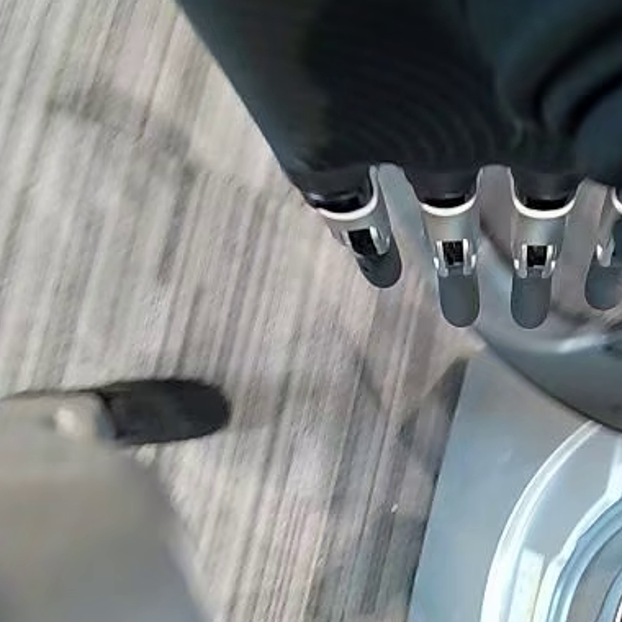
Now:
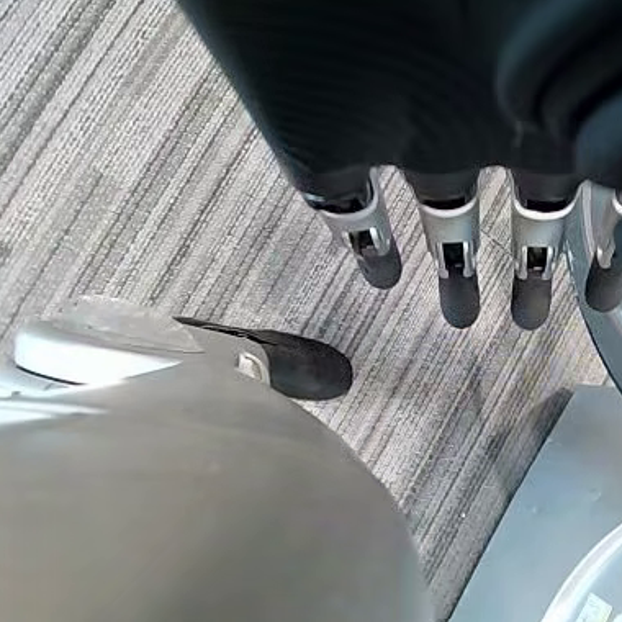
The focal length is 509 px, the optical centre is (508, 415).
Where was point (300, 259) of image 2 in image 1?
[128, 298]
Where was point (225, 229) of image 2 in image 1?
[34, 288]
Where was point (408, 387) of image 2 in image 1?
[295, 397]
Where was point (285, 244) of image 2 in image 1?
[107, 286]
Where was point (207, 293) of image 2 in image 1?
[36, 361]
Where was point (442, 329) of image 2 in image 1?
[314, 331]
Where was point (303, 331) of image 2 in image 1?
[158, 371]
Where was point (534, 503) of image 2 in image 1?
[457, 476]
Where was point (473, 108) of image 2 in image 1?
on the gripper
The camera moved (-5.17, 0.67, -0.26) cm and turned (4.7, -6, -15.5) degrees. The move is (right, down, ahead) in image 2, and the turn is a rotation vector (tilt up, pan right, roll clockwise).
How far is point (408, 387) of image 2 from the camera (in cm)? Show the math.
In image 1: (295, 397)
Lens distortion: small
With the camera's turn undone = (295, 397) rotated by (-4.7, 6, 15.5) degrees = (362, 391)
Shift in x = 362 − 408 = -46 px
Pixels from centre = 362 − 508 = -146 px
Depth = (focal length × move right − pixels from centre × move ahead) ÷ shift = (509 × (-5.17) − (-146) × (-0.26)) ÷ (-46) = (-2631.53 − 37.96) ÷ (-46) = -2669.49 ÷ (-46) = 58.0 cm
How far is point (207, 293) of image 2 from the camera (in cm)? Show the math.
In image 1: (36, 361)
Lens distortion: small
With the camera's turn undone = (36, 361) rotated by (-4.7, 6, 15.5) degrees = (154, 300)
Shift in x = 154 − 207 = -53 px
Pixels from centre = 154 − 508 = -354 px
Depth = (focal length × move right − pixels from centre × move ahead) ÷ shift = (509 × (-5.17) − (-354) × (-0.26)) ÷ (-53) = (-2631.53 − 92.04) ÷ (-53) = -2723.57 ÷ (-53) = 51.4 cm
